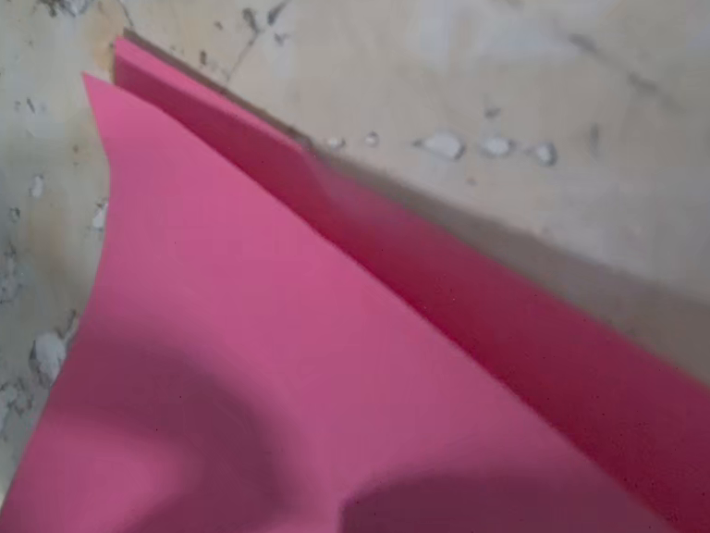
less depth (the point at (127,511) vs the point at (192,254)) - The point at (192,254)
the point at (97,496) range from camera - 13.7 centimetres
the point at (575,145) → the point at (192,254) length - 6.2 centimetres
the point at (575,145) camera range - 6.7 centimetres
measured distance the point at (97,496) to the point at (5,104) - 8.3 centimetres
